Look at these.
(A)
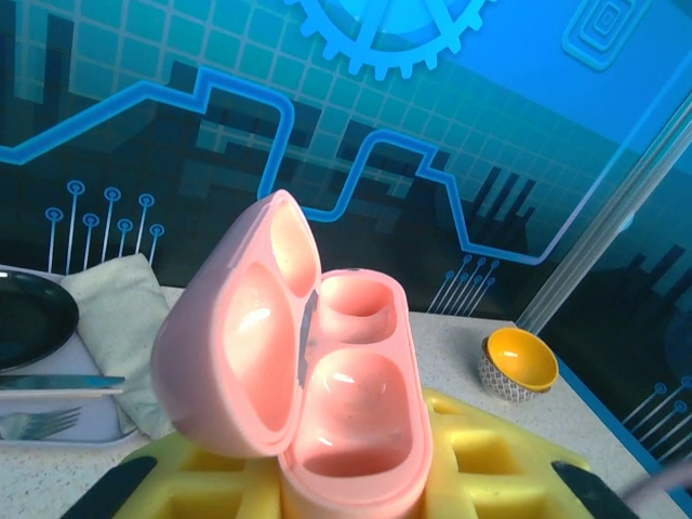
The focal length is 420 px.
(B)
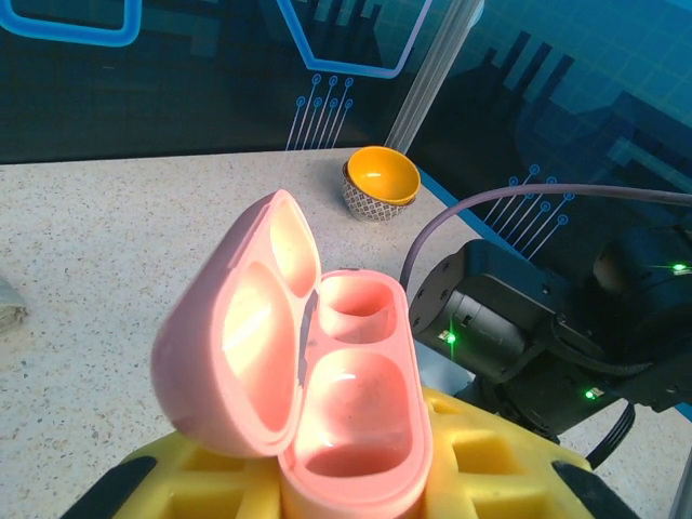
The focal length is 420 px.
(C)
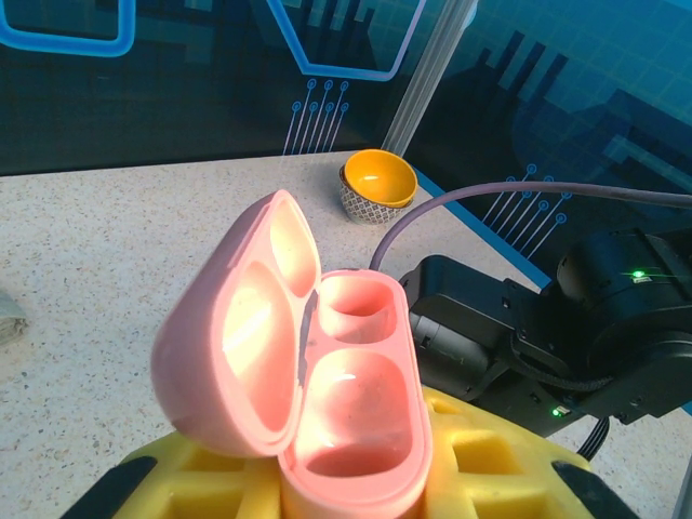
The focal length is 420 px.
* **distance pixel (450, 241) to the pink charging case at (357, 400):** 0.661 m
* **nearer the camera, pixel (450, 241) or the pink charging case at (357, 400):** the pink charging case at (357, 400)
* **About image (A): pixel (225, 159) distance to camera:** 0.517 m
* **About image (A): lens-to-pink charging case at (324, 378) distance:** 0.071 m
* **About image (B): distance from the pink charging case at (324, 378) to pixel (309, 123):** 0.711 m
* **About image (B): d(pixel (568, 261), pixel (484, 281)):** 0.597 m
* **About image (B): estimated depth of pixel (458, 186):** 0.846 m
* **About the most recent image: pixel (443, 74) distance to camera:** 0.809 m
